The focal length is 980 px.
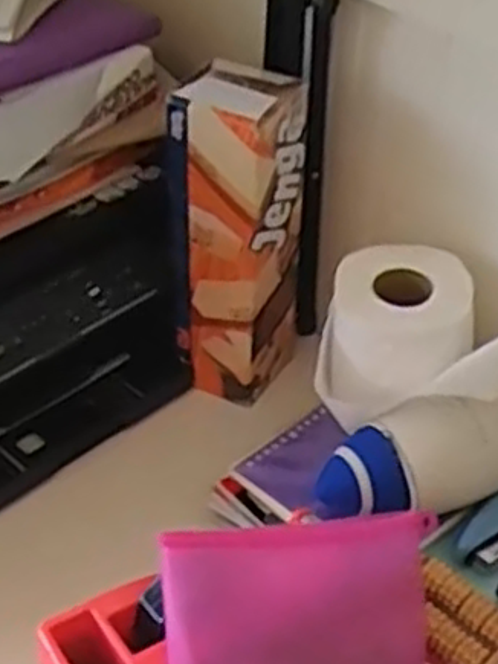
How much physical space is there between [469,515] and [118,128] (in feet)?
1.371

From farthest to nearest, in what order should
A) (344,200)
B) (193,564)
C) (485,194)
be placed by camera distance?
(344,200), (485,194), (193,564)

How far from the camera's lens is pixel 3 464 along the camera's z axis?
0.807 metres

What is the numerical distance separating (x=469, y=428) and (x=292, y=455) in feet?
0.502

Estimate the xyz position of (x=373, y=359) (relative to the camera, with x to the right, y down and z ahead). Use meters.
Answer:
(0.091, 0.021, 0.726)

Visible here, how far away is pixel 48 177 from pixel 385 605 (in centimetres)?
41.7

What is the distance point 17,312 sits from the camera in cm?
76.5

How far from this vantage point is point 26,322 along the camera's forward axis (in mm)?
769

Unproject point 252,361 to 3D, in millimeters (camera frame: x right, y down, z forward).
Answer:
(3, 25, 838)

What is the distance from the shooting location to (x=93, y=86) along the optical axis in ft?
2.537

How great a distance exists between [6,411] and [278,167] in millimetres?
299

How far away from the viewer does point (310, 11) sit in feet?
2.529

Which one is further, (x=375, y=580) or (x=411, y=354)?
(x=411, y=354)

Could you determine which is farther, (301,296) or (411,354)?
(301,296)

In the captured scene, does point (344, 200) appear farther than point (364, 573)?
Yes

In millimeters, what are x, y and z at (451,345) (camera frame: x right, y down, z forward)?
(145, 11, 714)

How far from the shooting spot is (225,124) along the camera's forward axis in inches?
27.72

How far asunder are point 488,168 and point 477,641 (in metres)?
0.344

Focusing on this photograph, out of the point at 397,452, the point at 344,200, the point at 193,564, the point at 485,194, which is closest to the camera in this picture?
the point at 193,564

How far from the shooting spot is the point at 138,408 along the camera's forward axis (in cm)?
83.7

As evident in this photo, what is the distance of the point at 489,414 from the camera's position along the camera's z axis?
69.6cm

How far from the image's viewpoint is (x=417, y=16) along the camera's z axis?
732 millimetres

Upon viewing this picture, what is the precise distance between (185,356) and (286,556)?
0.317 m
